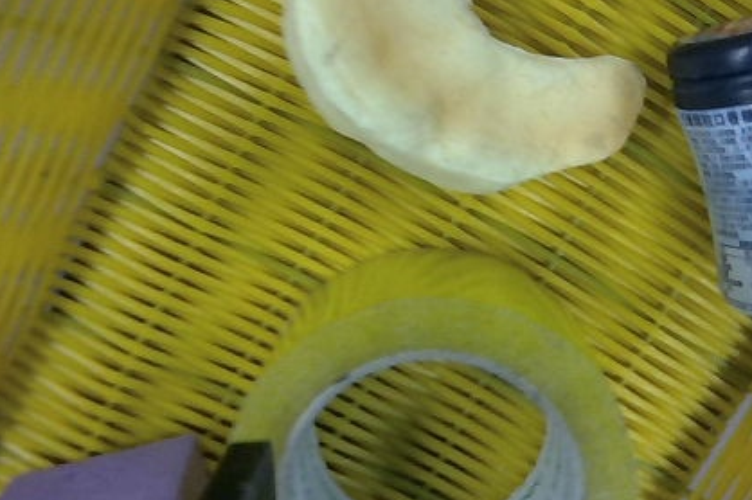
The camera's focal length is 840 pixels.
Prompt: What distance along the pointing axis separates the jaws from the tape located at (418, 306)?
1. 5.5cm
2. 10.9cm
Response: 1.

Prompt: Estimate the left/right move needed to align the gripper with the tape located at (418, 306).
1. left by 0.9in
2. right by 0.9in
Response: 1.

